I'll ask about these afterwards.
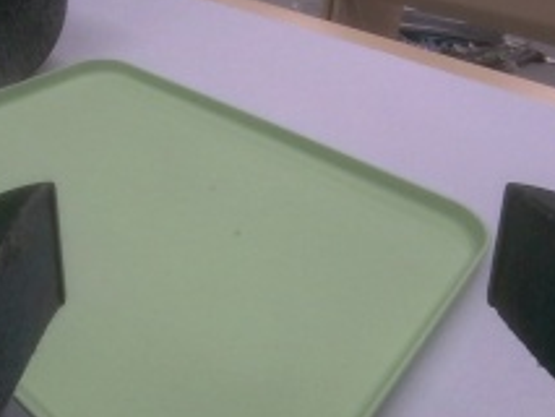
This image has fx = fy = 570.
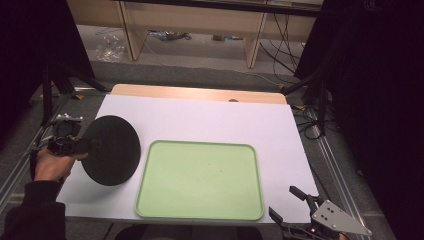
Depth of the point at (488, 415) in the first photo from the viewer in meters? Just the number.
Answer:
0.271
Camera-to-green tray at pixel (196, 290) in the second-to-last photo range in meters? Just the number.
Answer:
0.308
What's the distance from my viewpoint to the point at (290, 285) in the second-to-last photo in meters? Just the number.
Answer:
0.318
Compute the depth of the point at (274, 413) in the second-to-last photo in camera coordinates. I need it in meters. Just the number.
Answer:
0.258
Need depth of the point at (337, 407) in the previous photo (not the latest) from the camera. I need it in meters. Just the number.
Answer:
0.264
